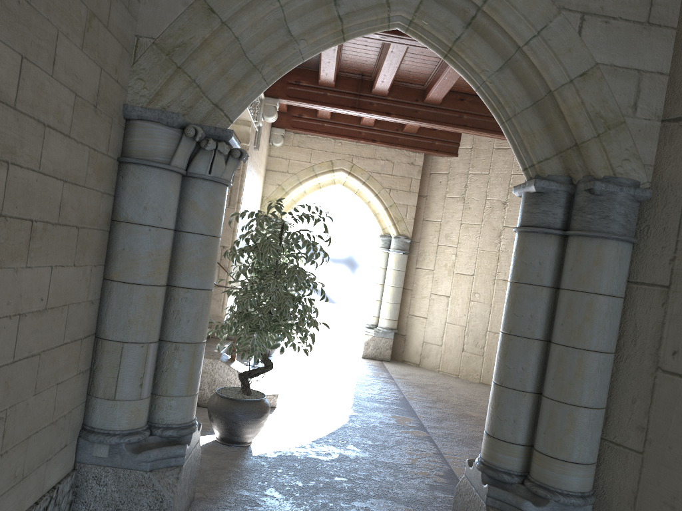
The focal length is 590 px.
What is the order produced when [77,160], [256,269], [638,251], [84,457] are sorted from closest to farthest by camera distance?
[77,160] → [84,457] → [638,251] → [256,269]

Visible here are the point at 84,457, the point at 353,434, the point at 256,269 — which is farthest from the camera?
the point at 353,434

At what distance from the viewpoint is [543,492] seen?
2435mm

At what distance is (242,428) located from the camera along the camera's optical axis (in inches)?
145

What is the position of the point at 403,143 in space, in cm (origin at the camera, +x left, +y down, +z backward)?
(-86, -190, -802)

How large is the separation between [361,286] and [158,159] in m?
7.86

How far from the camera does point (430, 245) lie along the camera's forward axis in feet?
27.0

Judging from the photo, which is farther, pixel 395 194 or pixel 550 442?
pixel 395 194

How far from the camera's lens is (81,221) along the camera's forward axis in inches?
80.0

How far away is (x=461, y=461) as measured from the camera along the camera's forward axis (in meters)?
4.17

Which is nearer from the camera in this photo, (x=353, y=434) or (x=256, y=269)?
(x=256, y=269)

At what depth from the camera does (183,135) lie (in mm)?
2357

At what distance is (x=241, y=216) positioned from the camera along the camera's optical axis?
372 centimetres

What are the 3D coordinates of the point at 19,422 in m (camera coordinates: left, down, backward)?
(0.97, 0.42, -1.79)

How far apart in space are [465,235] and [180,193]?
592cm

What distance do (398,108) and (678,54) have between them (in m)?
4.26

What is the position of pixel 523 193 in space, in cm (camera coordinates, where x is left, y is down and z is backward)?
(-82, -40, -265)

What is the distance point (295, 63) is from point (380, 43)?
3250 mm

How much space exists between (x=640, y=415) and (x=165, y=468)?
1.94m

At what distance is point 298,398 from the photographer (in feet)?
17.4

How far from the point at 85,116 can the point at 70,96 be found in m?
0.14

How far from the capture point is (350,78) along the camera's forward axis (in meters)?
6.47

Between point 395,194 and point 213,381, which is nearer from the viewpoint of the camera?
point 213,381
